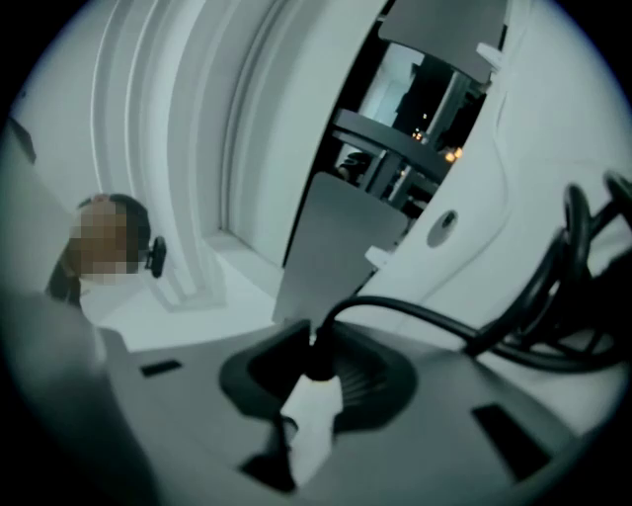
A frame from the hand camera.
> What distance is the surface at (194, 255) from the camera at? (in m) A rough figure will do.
That's 1.15 m.
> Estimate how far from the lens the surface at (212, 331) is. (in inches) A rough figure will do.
Around 46 in.
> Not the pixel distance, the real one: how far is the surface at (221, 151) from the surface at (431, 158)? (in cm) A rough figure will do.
Just about 109 cm.
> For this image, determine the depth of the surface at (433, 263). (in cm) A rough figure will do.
It's 17 cm away.
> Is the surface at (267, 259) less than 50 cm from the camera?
no
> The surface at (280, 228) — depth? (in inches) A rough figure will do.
Looks like 33 in.
